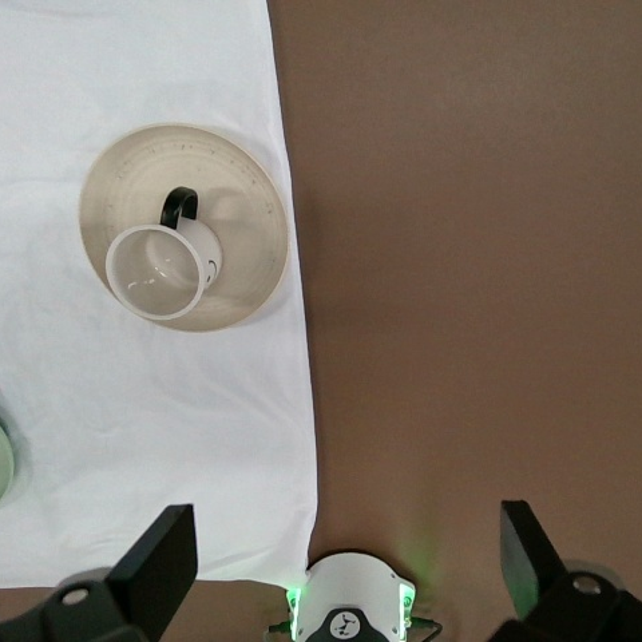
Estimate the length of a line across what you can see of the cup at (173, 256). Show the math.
Physical span ~ 11.6 cm
Opposite edges: (121, 300), (209, 228)
Span in the image = sqrt((209 - 121)**2 + (300 - 228)**2) = 114 px
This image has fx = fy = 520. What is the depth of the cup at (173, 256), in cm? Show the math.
Distance = focal length * physical span / span in the image = 520 * 11.6 / 114 = 52.9 cm
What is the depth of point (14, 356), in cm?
62.3
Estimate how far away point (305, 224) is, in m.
0.578
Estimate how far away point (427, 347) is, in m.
0.627
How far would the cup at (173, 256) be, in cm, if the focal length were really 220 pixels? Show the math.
Distance = focal length * physical span / span in the image = 220 * 11.6 / 114 = 22.4 cm
